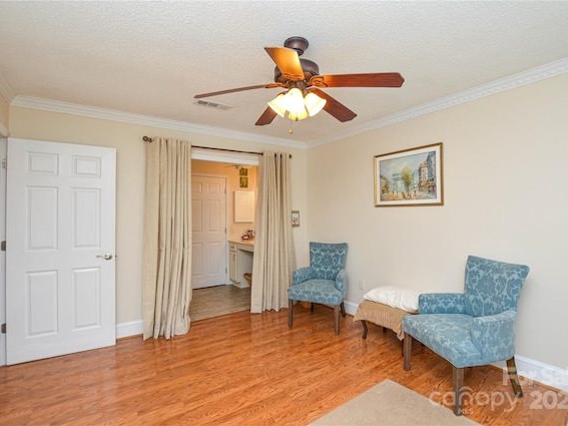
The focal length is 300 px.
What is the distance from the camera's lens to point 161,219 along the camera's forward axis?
11.6 ft

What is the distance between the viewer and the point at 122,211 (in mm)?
3472

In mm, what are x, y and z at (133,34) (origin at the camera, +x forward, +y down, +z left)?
(1951, -1140, 960)

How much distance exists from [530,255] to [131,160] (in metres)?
4.02

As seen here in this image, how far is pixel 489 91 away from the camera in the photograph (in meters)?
2.71

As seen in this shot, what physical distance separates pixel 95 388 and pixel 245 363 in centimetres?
122

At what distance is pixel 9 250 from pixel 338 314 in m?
3.32

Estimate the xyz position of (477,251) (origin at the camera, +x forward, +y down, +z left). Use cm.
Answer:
(281, 35, -179)

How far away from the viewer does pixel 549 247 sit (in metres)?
2.39

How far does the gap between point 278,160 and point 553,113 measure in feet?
9.94

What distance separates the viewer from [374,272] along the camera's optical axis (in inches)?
151

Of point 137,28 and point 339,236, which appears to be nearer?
point 137,28

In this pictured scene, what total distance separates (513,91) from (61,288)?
14.9 feet

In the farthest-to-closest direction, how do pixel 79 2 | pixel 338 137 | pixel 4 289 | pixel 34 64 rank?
pixel 338 137, pixel 4 289, pixel 34 64, pixel 79 2

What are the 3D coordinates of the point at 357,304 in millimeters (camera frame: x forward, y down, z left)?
(4082, 1221, -981)

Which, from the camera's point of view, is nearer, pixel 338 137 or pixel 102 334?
pixel 102 334

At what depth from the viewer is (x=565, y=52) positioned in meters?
2.16

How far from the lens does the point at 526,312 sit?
99.7 inches

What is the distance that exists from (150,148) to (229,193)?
2602 mm

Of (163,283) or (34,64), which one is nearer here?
(34,64)

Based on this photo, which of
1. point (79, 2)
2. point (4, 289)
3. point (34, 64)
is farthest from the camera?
point (4, 289)

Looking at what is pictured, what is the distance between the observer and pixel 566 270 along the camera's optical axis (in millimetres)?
2308

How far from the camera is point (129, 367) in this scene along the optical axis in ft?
9.12
